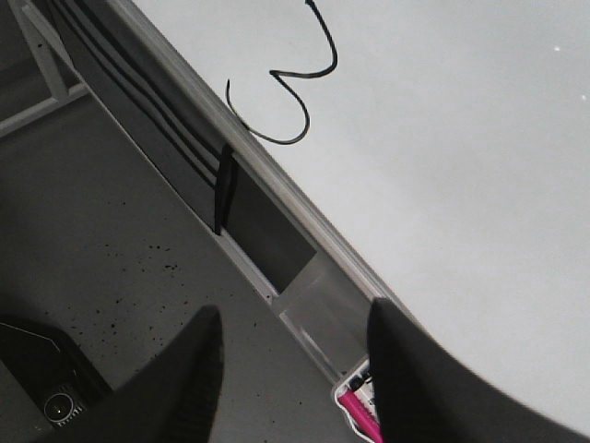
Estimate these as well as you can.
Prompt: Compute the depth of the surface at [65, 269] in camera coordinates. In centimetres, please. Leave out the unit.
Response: 107.0

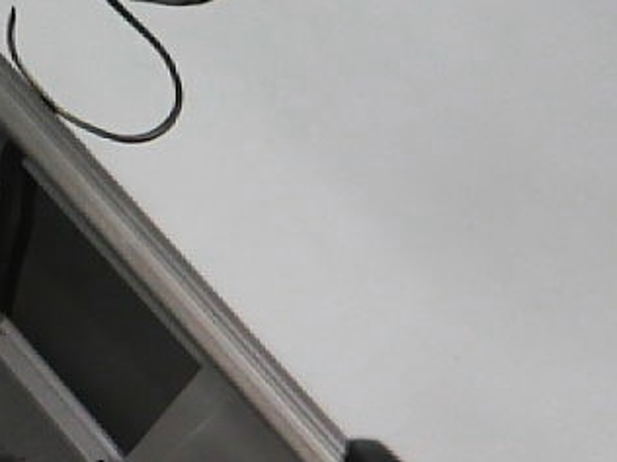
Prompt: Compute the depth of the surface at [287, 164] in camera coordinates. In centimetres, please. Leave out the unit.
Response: 31.2

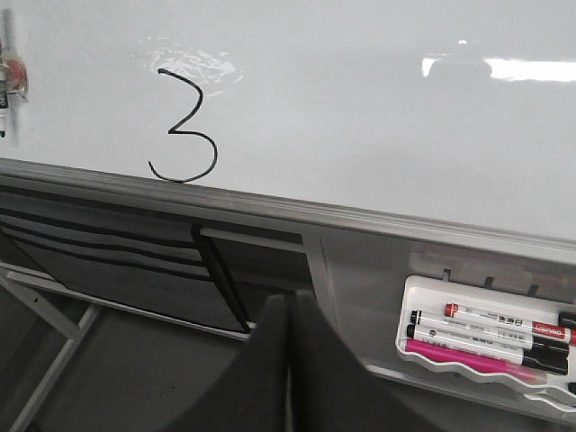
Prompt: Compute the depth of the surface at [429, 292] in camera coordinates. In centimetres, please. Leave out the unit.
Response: 46.5

